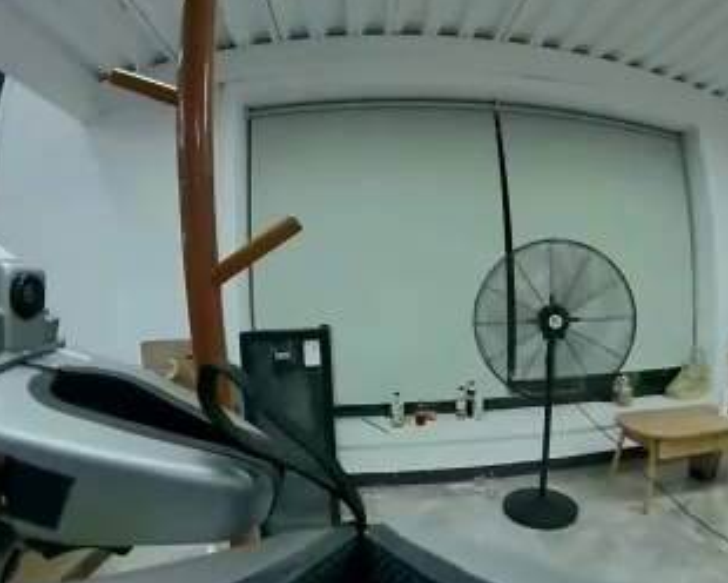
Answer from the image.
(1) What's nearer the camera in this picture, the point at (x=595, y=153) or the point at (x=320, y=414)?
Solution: the point at (x=320, y=414)
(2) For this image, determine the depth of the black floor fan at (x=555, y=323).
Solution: about 1.58 m
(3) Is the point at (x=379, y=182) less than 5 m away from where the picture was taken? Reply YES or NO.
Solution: YES
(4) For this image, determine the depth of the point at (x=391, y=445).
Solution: about 1.97 m
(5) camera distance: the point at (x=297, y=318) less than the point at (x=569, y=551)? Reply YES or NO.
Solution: NO
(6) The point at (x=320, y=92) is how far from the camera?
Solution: about 2.32 m
